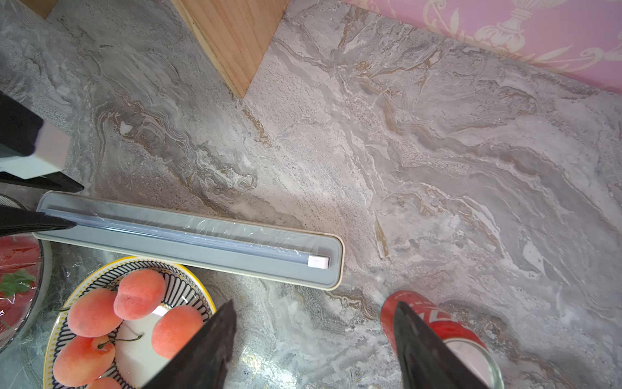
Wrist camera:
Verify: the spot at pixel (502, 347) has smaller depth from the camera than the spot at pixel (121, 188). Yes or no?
Yes.
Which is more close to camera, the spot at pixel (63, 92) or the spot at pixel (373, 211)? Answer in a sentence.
Of the spot at pixel (63, 92) and the spot at pixel (373, 211), nearest the camera position is the spot at pixel (373, 211).
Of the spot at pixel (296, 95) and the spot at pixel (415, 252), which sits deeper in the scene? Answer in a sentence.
Checking the spot at pixel (296, 95) against the spot at pixel (415, 252), the farther from the camera turns out to be the spot at pixel (296, 95).
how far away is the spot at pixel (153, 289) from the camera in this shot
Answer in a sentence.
Seen from the camera, the spot at pixel (153, 289) lies at a depth of 25.0 centimetres.
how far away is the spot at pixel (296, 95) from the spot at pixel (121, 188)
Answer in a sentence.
The spot at pixel (296, 95) lies at a distance from the spot at pixel (121, 188) of about 28.7 centimetres.
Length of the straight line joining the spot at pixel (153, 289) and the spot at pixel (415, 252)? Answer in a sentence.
A string stretched from the spot at pixel (153, 289) to the spot at pixel (415, 252) would measure 31.9 centimetres.
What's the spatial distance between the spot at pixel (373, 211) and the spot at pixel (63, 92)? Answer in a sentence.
Going straight from the spot at pixel (373, 211) to the spot at pixel (63, 92) covers 51.3 centimetres.
